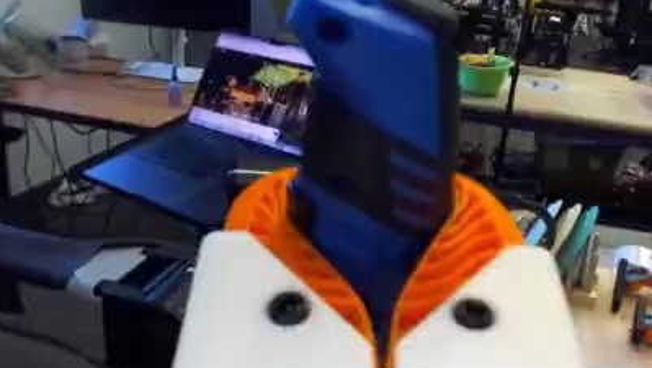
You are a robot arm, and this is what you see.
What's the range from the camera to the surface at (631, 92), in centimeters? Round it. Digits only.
235
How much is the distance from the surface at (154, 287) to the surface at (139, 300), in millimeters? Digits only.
17
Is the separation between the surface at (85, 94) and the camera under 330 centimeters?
yes
